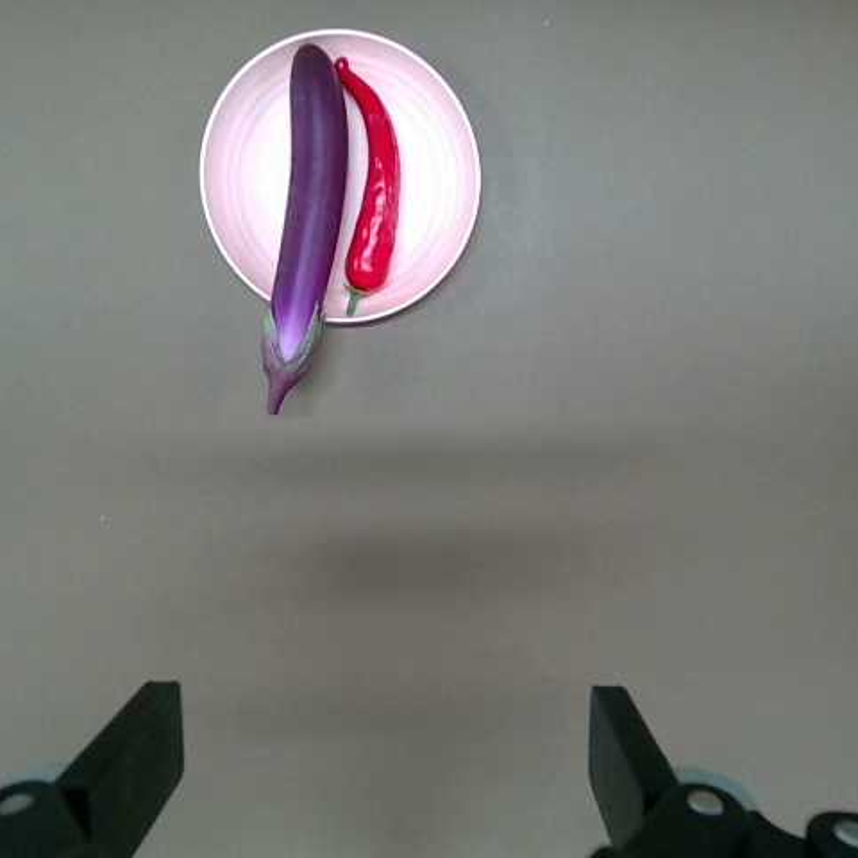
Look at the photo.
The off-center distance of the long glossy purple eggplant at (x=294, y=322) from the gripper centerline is 0.085 meters left.
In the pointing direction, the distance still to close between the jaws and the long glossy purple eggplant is 0.322 meters.
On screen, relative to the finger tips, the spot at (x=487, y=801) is lower.
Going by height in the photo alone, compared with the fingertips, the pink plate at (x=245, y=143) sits higher.
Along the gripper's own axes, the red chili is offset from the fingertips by 0.032 meters left, 0.173 meters up and 0.347 meters forward.
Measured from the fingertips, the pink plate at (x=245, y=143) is 0.446 meters away.
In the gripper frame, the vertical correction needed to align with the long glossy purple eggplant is 0.113 meters up.
